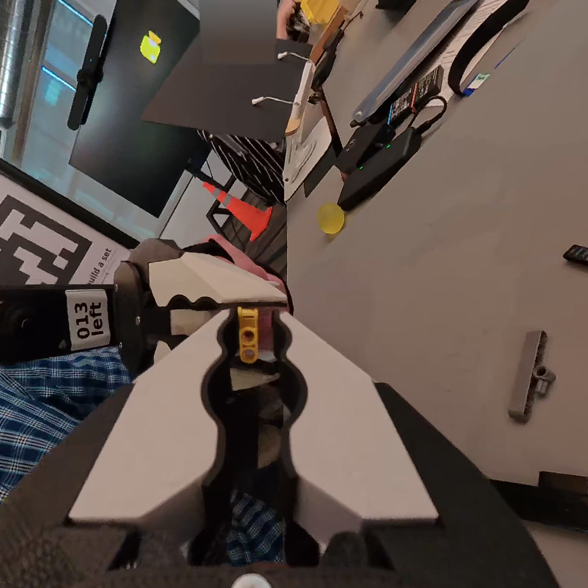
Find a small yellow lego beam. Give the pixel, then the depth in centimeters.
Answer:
(248, 336), 14.6 centimeters

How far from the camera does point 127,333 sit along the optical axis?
0.226 metres

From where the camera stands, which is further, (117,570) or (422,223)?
(422,223)

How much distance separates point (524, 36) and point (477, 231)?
0.897ft

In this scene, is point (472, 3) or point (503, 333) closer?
point (503, 333)

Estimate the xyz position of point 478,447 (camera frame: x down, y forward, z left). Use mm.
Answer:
(95, 222, -110)

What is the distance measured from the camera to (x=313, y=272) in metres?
0.550

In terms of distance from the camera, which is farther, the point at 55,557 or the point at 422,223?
the point at 422,223

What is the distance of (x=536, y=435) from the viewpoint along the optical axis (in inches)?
7.98

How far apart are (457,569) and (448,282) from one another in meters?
0.290

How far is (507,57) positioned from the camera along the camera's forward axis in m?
0.436

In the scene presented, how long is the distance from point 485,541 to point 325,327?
379 millimetres

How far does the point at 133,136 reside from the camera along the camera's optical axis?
3468 millimetres

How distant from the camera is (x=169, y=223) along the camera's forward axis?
16.155ft

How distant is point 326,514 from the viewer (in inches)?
2.51

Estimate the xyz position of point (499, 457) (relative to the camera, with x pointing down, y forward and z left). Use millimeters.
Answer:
(96, 209, -116)

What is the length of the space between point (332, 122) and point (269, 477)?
849 mm

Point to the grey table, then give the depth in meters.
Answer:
(478, 195), 0.352 meters

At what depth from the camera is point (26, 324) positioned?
0.627ft
